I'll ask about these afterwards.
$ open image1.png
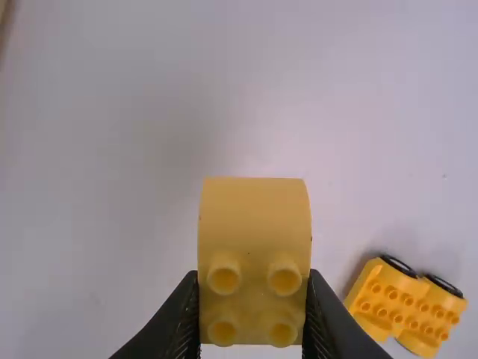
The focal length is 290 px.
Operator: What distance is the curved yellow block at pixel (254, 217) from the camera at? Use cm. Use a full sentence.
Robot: The distance between the lens and the curved yellow block at pixel (254, 217) is 8.7cm.
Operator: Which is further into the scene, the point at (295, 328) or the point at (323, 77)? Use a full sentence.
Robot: Of the point at (295, 328) and the point at (323, 77), the more distant from the viewpoint is the point at (323, 77).
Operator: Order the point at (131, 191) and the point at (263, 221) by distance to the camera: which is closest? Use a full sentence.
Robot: For the point at (131, 191) versus the point at (263, 221), closer to the camera is the point at (263, 221).
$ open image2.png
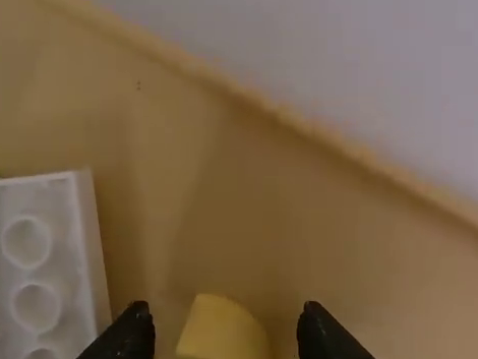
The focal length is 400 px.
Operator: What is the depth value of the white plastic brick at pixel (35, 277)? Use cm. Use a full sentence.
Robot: Looking through the camera, the white plastic brick at pixel (35, 277) is about 9.2cm away.
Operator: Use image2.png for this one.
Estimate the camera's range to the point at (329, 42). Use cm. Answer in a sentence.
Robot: The camera's distance to the point at (329, 42) comes out to 9.8cm.
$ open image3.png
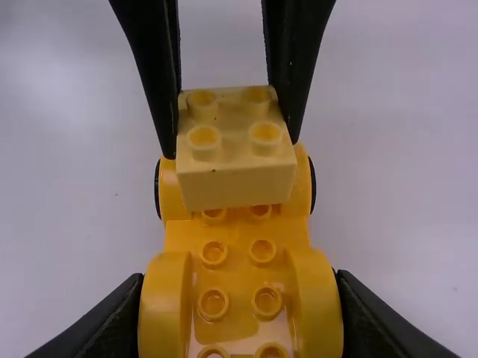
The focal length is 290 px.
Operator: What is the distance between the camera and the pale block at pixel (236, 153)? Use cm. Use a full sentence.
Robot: The distance between the lens and the pale block at pixel (236, 153) is 8.3cm.
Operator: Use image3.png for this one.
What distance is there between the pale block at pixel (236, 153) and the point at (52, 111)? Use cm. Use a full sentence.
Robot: The actual distance between the pale block at pixel (236, 153) and the point at (52, 111) is close to 14.2cm.
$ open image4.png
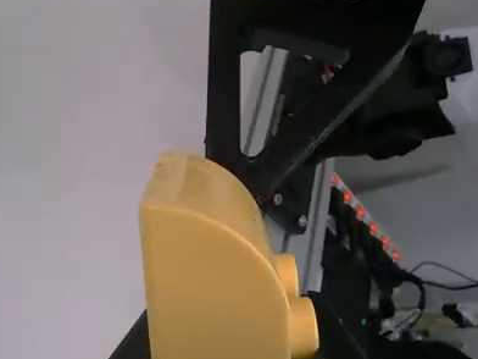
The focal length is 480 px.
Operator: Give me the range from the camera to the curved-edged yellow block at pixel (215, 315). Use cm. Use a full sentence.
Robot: Looking through the camera, the curved-edged yellow block at pixel (215, 315) is about 6.4cm away.
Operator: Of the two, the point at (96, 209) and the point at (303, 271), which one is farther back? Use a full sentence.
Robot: Depth comparison of the point at (96, 209) and the point at (303, 271): the farther is the point at (303, 271).
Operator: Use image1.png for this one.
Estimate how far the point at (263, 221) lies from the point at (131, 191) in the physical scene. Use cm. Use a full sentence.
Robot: Going straight from the point at (131, 191) to the point at (263, 221) covers 13.6cm.
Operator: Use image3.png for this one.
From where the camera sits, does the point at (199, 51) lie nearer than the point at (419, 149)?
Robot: nope
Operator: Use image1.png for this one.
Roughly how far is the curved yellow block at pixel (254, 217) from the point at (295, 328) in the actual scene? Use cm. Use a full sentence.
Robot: The curved yellow block at pixel (254, 217) and the point at (295, 328) are 3.4cm apart.
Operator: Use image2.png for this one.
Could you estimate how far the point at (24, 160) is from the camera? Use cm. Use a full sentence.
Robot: Seen from the camera, the point at (24, 160) lies at a depth of 10.3cm.
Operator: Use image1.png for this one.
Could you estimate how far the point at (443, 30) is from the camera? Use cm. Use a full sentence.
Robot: Relative to the camera, the point at (443, 30) sits at a depth of 20.1cm.
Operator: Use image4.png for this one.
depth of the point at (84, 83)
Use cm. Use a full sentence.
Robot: In camera coordinates, the point at (84, 83) has a depth of 35.3cm.
